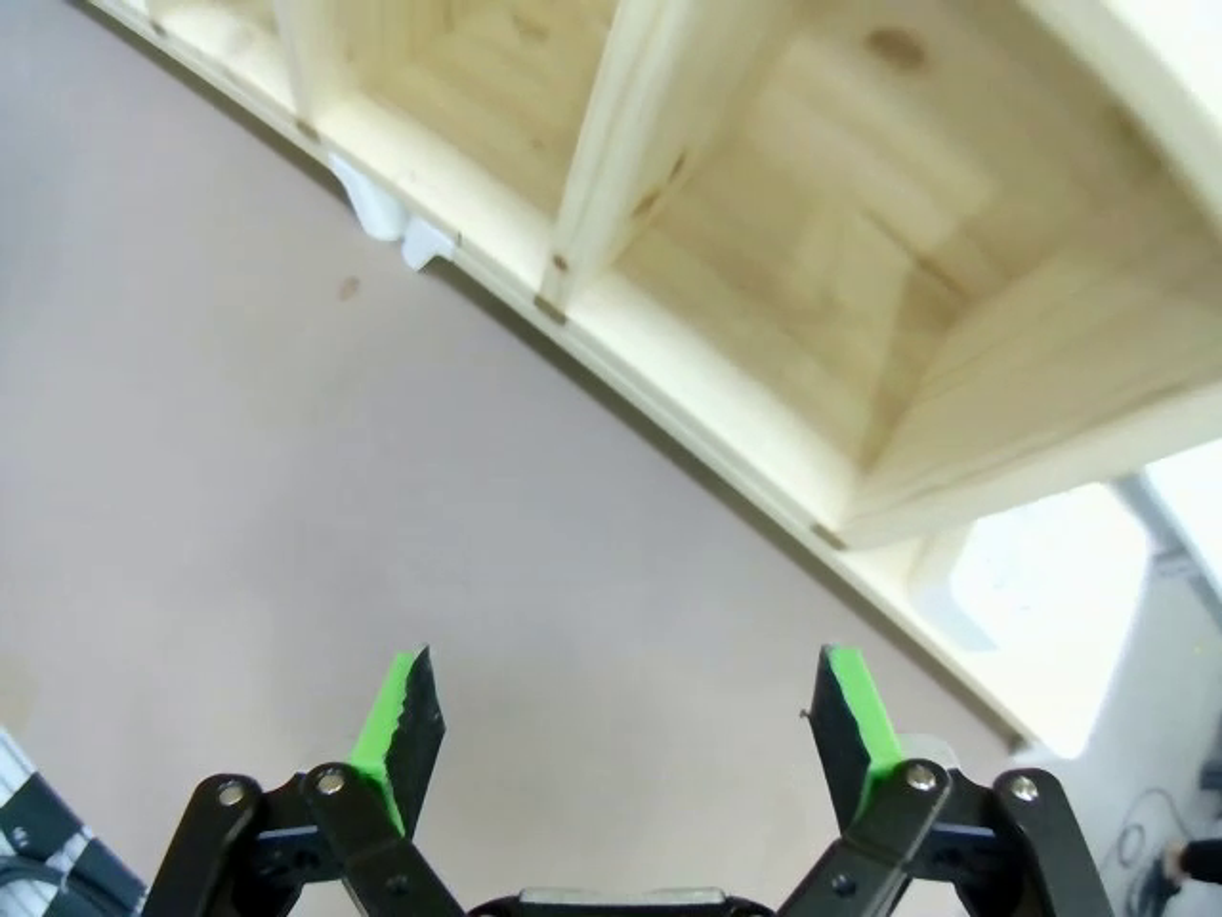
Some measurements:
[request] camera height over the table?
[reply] It's 38.3 centimetres up.
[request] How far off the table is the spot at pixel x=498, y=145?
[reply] Its height is 7.0 centimetres.
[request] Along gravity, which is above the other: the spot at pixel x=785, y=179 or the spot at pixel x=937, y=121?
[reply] The spot at pixel x=937, y=121 is higher.
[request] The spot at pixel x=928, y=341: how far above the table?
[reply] Its height is 7.3 centimetres.
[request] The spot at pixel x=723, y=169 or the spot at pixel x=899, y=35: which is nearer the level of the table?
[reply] It's the spot at pixel x=723, y=169.
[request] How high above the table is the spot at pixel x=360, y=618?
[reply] Its height is 0.0 centimetres.
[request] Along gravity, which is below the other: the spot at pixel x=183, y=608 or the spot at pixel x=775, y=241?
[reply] The spot at pixel x=183, y=608 is lower.
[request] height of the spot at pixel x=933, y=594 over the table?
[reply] Its height is 7.6 centimetres.
